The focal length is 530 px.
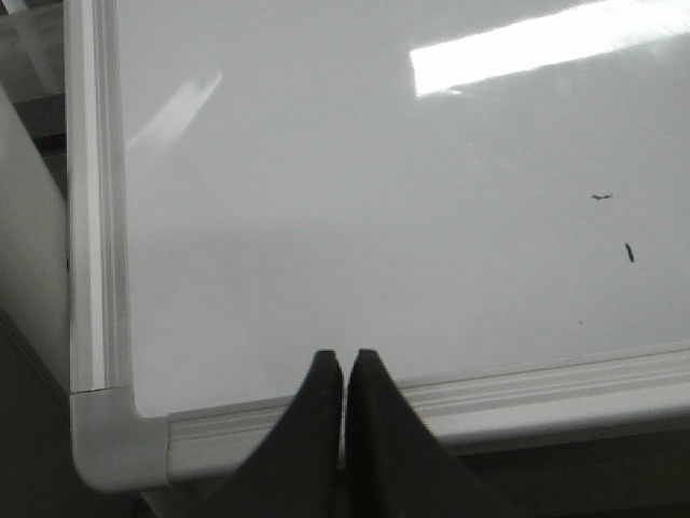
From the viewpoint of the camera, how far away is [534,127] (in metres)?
0.17

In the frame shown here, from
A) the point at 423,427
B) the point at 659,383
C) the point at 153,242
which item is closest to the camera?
the point at 423,427

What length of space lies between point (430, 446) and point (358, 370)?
0.03m

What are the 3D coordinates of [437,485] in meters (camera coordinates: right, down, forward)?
(0.012, 0.031, 0.068)

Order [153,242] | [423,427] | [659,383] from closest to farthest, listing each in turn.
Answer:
[423,427], [659,383], [153,242]

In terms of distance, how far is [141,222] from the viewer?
187mm

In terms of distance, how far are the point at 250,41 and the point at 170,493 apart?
15.6 centimetres

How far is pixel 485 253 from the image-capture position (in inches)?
6.68

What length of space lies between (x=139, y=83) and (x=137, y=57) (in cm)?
1.0

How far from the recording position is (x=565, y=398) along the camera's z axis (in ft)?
0.52

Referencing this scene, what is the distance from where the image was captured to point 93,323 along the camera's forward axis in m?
0.17

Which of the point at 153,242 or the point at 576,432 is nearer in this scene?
the point at 576,432

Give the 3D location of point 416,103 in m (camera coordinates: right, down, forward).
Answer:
(0.024, -0.046, 0.182)

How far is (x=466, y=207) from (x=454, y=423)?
67 mm

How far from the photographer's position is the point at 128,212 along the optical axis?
0.19m

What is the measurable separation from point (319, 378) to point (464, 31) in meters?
0.14

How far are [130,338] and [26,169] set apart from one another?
61 mm

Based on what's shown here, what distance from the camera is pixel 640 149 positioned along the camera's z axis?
0.554ft

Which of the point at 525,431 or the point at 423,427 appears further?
the point at 525,431

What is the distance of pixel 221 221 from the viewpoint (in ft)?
0.61

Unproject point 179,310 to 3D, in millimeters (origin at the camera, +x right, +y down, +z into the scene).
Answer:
(-56, 25, 181)

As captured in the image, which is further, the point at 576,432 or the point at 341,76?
the point at 341,76

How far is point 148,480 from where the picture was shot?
15.8 cm
